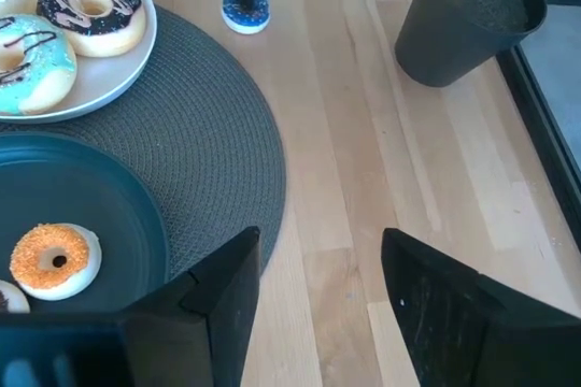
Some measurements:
Which way should the white plate at pixel x=107, y=80 be pushed to move it toward the nearest side edge of the photo, right or left?
Answer: left
Would the green donut at pixel x=11, y=66 survive a crop that discards the left half of the image?
Answer: no
If the image were mirrored left to right before planning, on which side, left or right, would the orange donut at pixel x=55, y=259 appear?
Answer: right
